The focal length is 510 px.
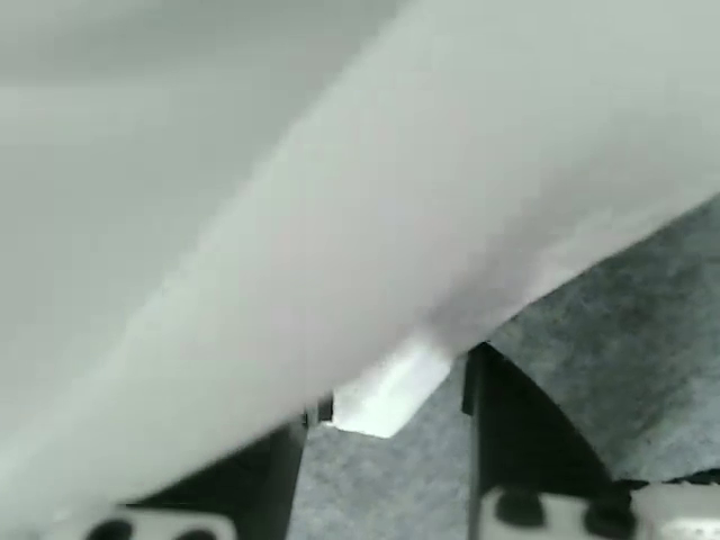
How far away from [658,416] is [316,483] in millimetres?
111

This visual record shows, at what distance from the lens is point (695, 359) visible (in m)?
0.15

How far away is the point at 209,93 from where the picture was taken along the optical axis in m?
0.08

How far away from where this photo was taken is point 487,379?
11.1cm

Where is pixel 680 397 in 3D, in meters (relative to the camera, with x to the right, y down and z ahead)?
(0.101, 0.040, 0.160)

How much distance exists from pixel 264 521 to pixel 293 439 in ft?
0.09

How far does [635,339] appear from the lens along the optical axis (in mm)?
139

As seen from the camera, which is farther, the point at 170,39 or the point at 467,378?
the point at 467,378

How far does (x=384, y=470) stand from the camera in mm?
151

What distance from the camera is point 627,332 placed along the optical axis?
0.450 ft

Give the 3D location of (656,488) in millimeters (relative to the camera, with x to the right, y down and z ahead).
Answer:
(106, 77, 180)

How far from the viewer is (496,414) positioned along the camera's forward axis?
0.10 metres

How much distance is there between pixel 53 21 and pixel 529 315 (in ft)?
0.37

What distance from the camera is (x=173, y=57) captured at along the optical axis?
81 mm

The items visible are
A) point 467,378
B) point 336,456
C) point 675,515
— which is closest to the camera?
point 467,378

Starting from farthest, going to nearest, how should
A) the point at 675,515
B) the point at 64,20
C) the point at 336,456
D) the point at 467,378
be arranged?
the point at 675,515
the point at 336,456
the point at 467,378
the point at 64,20

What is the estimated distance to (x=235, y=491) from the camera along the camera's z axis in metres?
0.08

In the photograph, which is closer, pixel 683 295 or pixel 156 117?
pixel 156 117

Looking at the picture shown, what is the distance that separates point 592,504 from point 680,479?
0.473 ft

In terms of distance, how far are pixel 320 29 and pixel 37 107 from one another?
0.05 metres

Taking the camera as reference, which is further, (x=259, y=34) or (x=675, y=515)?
(x=675, y=515)

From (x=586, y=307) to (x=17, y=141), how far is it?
126 mm

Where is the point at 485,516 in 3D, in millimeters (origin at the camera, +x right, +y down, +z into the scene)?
(19, 36, 75)
